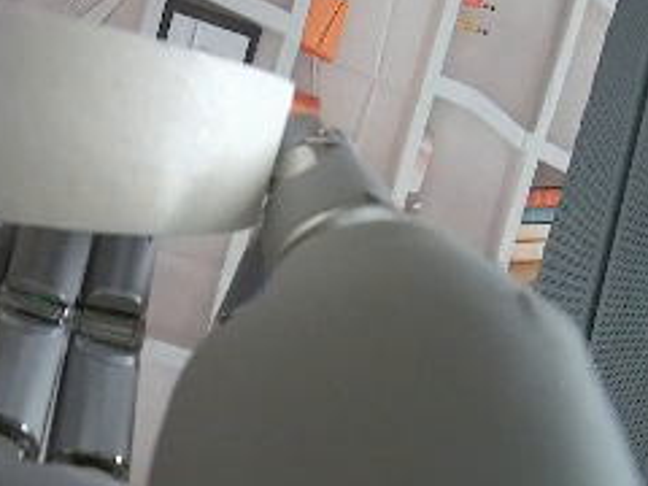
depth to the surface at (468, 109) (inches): 29.6
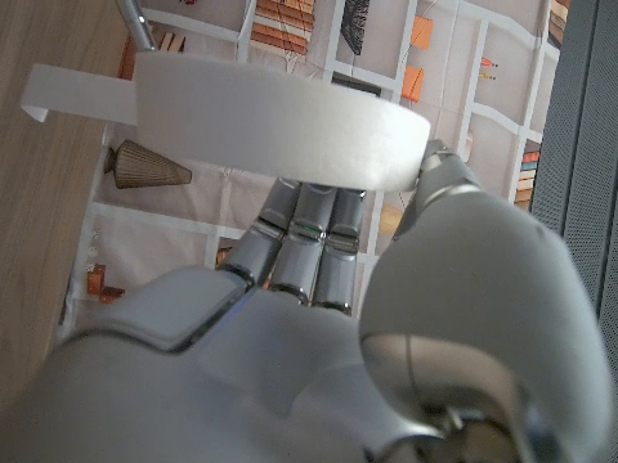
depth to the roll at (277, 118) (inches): 3.2
